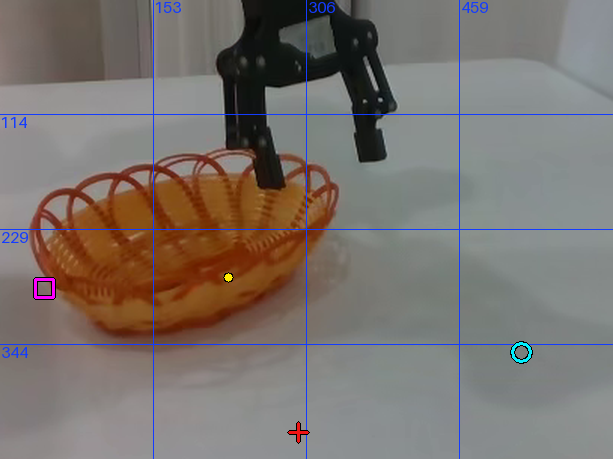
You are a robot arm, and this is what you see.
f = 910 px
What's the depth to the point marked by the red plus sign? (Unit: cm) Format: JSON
{"result_cm": 39.0}
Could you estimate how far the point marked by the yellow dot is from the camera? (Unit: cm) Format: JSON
{"result_cm": 44.2}
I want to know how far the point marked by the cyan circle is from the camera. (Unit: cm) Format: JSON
{"result_cm": 45.0}
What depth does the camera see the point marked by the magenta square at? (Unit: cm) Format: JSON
{"result_cm": 49.3}
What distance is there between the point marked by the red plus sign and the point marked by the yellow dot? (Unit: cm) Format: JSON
{"result_cm": 8.8}
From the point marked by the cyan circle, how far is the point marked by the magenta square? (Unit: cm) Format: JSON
{"result_cm": 25.2}
